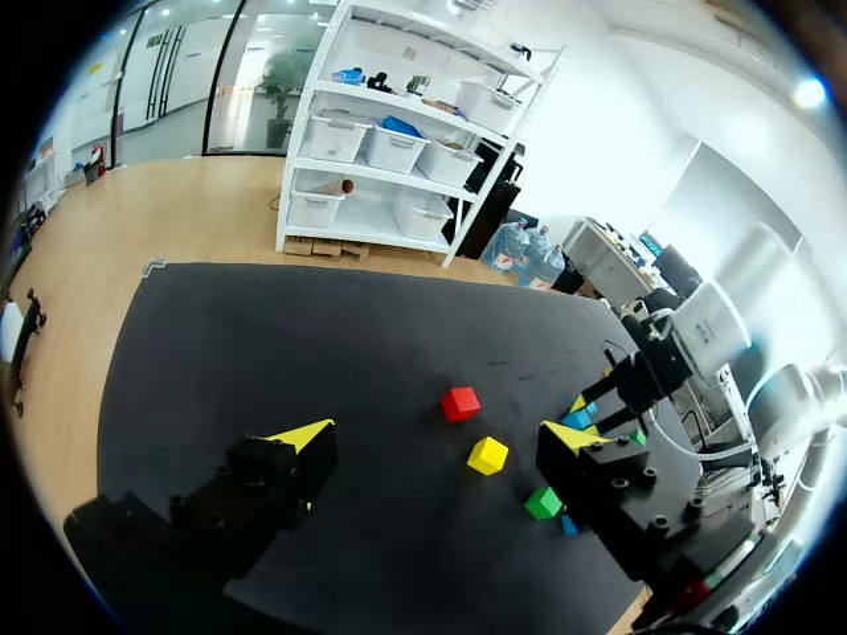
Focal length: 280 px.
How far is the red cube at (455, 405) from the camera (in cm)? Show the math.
Real size ≈ 4.1 cm
Edges: (443, 411), (476, 396)
Size in pixels = √((476 − 443)² + (411 − 396)²) = 36 px
Distance from the camera = focal length × real size / size in pixels = 280 × 4.1 / 36 = 31.9 cm
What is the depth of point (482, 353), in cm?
41.1
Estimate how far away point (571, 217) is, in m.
2.357
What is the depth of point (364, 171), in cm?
116.4
